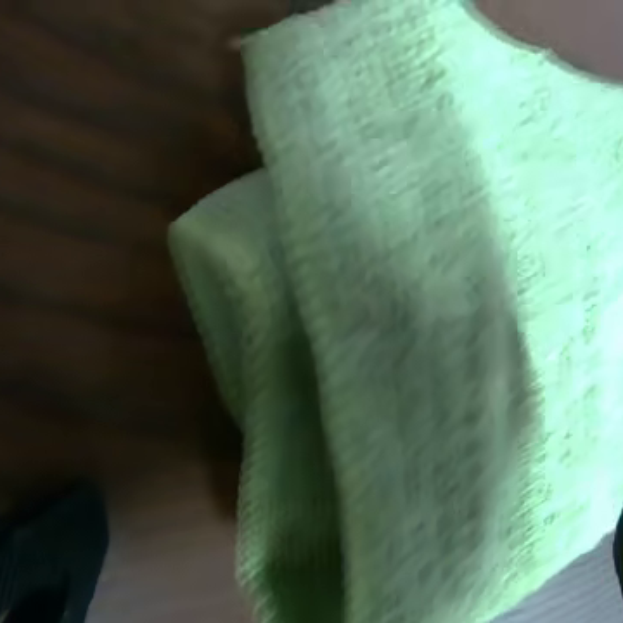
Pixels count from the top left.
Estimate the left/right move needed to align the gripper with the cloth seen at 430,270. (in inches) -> Estimate: 0.6 inches right.
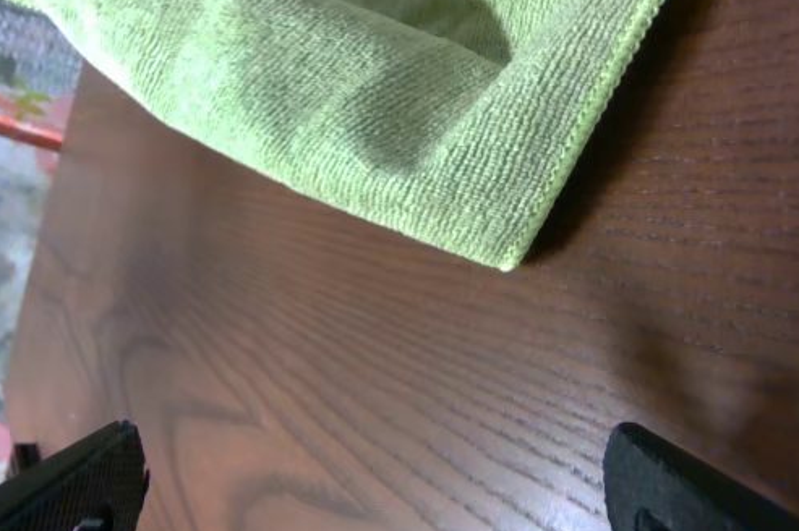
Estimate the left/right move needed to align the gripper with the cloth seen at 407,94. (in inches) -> Estimate: 0.4 inches right.
